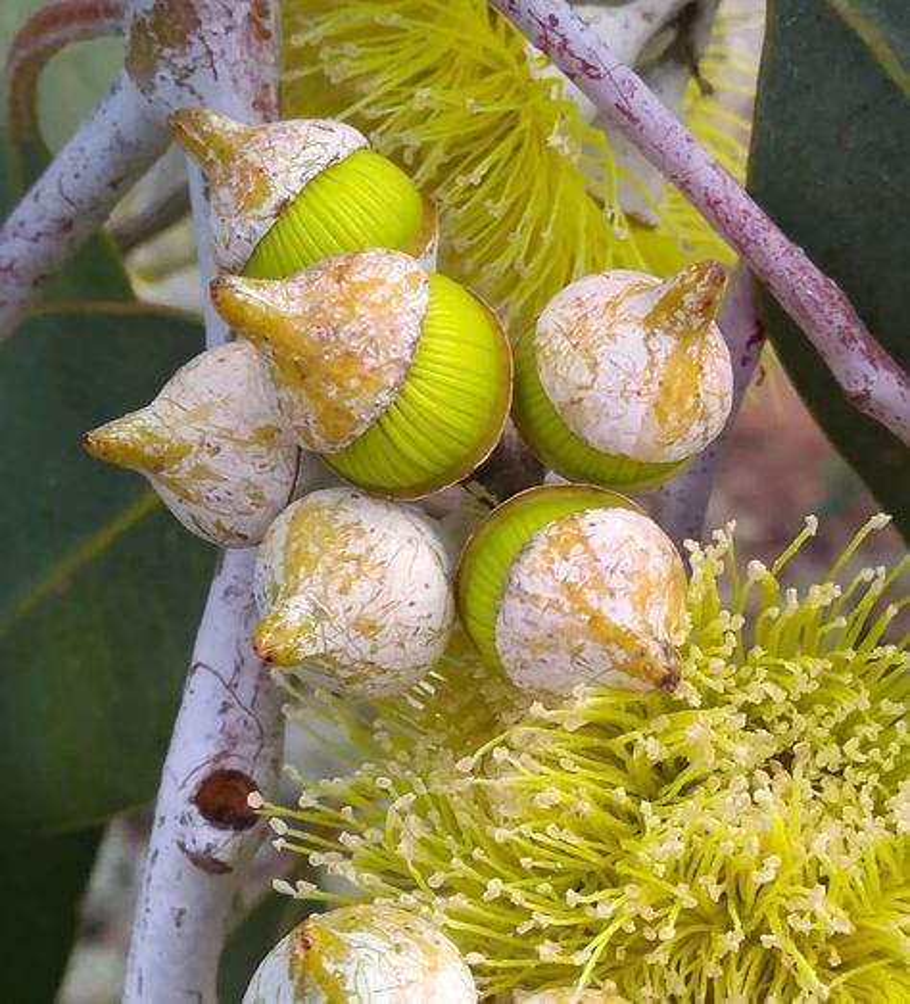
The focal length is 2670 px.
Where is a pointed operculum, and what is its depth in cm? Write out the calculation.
Pixel: (263, 313)
Edges: (214, 281), (319, 352)
Size in pixels = sqrt((319 - 214)**2 + (352 - 281)**2) = 127 px
Physical size ~ 1.3 cm
Distance from the camera = focal length * physical size / size in pixels = 2670 * 1.3 / 127 = 27.3 cm
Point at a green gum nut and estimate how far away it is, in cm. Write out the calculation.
Pixel: (379, 365)
Edges: (225, 277), (494, 442)
Size in pixels = sqrt((494 - 225)**2 + (442 - 277)**2) = 316 px
Physical size ~ 3.2 cm
Distance from the camera = focal length * physical size / size in pixels = 2670 * 3.2 / 316 = 27.0 cm
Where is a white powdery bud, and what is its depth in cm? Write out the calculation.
Pixel: (363, 962)
Edges: (260, 966), (463, 960)
Size in pixels = sqrt((463 - 260)**2 + (966 - 960)**2) = 203 px
Physical size ~ 2.0 cm
Distance from the camera = focal length * physical size / size in pixels = 2670 * 2.0 / 203 = 26.3 cm
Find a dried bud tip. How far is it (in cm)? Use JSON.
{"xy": [690, 300], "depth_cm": 27.0}
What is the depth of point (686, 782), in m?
0.297
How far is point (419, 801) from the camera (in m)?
0.309
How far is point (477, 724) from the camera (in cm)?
30.6
